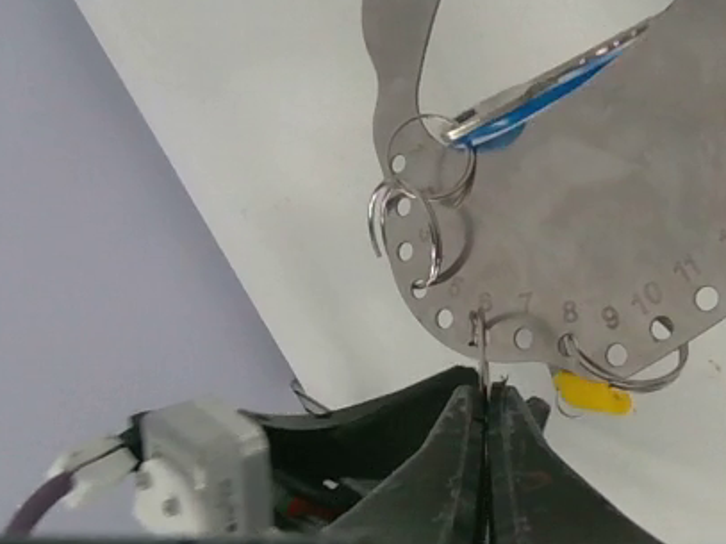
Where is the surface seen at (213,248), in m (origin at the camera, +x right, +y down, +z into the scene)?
(-0.168, -0.026, 0.935)

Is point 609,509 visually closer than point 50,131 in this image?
Yes

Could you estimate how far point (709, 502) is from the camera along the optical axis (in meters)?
0.34

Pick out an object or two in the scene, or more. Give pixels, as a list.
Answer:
- keyring [432, 159]

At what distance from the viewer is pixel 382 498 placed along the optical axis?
8.9 centimetres

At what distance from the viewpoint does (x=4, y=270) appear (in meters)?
0.84

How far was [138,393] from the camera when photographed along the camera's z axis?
2.993 feet

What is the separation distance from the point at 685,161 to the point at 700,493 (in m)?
0.26

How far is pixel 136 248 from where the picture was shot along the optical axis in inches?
35.31

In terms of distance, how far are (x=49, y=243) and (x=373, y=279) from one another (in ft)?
1.50

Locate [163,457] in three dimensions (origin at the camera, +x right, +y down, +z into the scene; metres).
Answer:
(-0.064, 0.061, 0.265)

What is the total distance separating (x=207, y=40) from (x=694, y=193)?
18.83 inches

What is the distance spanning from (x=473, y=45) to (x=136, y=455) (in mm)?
195

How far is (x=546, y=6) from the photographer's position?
0.845 feet

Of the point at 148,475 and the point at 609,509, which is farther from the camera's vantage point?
the point at 148,475

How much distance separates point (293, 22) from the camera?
429 mm

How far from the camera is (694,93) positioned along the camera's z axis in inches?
5.09

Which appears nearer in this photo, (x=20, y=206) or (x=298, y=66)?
(x=298, y=66)
